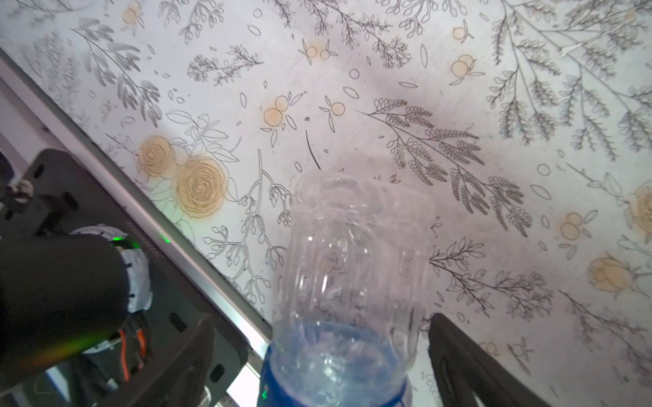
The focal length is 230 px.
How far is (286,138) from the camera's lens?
0.15 meters

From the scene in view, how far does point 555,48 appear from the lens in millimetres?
126

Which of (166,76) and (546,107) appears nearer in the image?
(546,107)

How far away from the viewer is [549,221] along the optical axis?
12.1cm

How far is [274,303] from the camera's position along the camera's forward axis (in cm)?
14.0

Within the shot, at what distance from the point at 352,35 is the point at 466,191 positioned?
0.369ft

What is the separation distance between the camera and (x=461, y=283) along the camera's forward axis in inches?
4.95

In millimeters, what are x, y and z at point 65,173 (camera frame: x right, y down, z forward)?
(-179, -16, 159)

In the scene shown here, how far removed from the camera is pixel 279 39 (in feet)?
0.50

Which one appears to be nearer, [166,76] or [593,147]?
[593,147]

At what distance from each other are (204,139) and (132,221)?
72 mm

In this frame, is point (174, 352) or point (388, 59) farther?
point (388, 59)

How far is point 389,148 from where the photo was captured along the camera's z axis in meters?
0.14

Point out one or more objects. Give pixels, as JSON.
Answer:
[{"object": "blue label", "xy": [333, 395]}]

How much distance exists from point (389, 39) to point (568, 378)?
0.647 feet

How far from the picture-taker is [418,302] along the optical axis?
12.8 cm

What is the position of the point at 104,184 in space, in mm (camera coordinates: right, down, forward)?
(-155, -9, 162)

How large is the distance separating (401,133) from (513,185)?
66 millimetres
